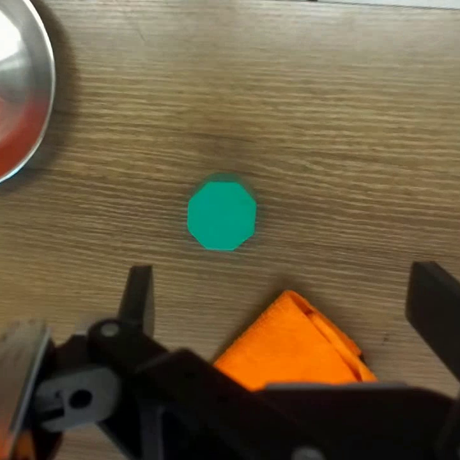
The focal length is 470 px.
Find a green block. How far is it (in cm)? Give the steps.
Position in the image: (221, 216)
Edges: (187, 212), (256, 212)
Apparent span = 256 - 187 = 69 px
Physical span: about 4.0 cm
Depth = focal length * physical span / apparent span = 470 * 4.0 / 69 = 27.2 cm
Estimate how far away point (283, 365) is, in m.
0.31
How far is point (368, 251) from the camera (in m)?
0.29
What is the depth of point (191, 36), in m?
0.27
